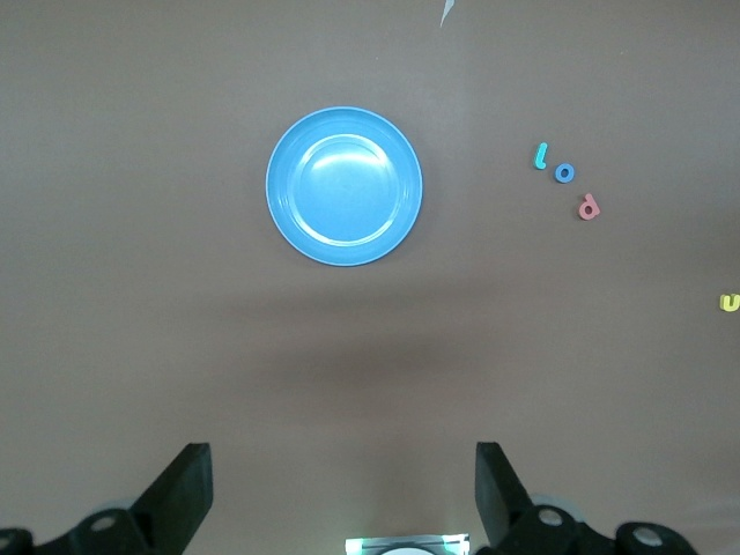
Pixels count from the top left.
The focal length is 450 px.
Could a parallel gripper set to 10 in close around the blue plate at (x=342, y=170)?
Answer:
yes
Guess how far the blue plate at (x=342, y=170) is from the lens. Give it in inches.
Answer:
22.9 in
